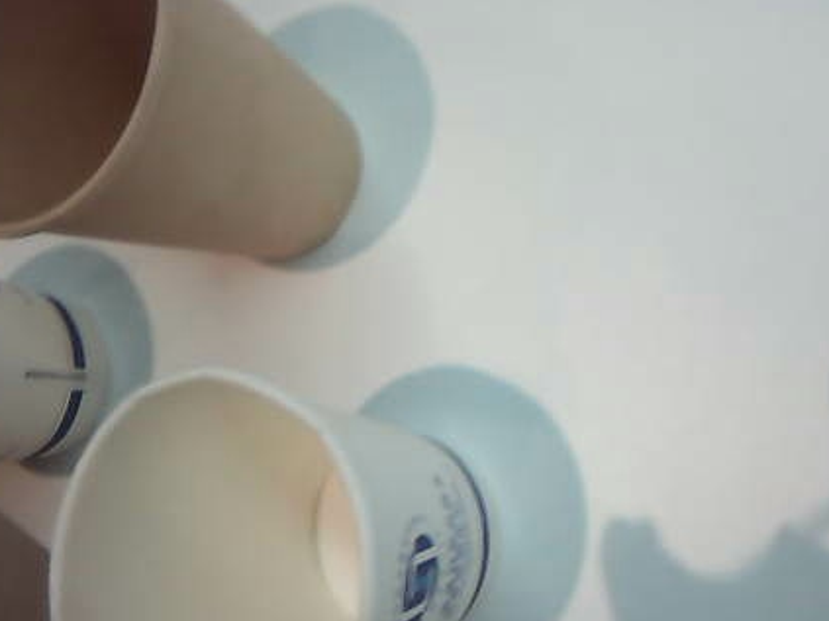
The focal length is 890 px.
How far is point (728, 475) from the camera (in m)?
0.204
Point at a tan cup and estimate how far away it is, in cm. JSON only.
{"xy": [95, 96], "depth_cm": 22.5}
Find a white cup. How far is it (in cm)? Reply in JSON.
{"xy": [265, 547], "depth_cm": 22.6}
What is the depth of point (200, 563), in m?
0.203
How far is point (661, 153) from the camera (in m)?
0.219
